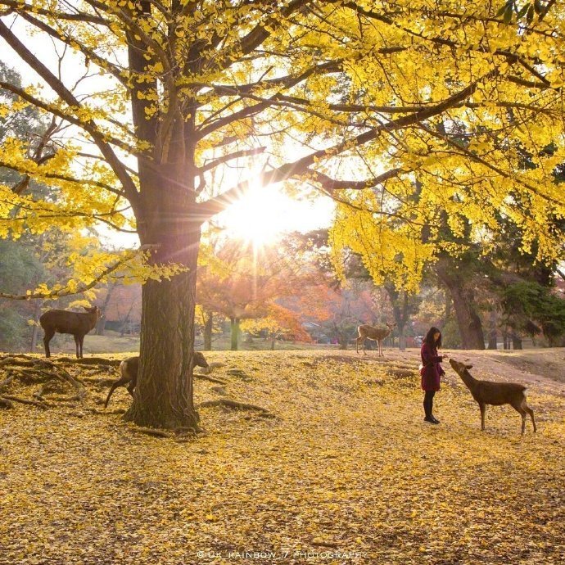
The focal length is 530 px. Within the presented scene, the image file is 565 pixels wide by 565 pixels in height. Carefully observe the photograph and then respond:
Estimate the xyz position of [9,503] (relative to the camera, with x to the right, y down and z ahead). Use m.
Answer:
(-2.28, 1.85, 4.41)

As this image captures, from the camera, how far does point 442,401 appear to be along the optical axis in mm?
12273

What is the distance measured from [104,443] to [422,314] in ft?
142

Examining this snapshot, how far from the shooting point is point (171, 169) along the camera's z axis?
755 cm

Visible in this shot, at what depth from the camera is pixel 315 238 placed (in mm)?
25797

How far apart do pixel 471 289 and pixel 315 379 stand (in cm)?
1565

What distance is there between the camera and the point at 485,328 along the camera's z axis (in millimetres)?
45062

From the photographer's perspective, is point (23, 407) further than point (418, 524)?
Yes

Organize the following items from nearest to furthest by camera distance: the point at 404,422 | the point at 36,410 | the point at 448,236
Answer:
the point at 36,410 < the point at 404,422 < the point at 448,236

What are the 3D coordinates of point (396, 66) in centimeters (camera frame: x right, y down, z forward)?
(136, -256, 627)

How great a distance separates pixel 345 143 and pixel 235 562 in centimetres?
548

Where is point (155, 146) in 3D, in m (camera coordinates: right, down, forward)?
(-1.76, -1.87, 7.27)

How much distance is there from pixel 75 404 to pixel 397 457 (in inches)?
200

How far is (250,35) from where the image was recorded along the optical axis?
6.92 metres

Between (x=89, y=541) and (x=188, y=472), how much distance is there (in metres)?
1.83

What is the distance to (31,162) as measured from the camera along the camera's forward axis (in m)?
6.78

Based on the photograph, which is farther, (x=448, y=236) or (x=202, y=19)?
(x=448, y=236)

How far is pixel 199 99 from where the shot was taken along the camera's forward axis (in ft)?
20.5

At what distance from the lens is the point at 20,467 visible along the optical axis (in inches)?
216

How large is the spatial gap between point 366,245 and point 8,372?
683 cm

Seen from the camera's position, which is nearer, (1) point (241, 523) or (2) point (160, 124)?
(1) point (241, 523)

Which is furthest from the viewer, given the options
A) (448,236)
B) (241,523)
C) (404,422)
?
(448,236)

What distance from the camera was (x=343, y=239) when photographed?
32.2 feet
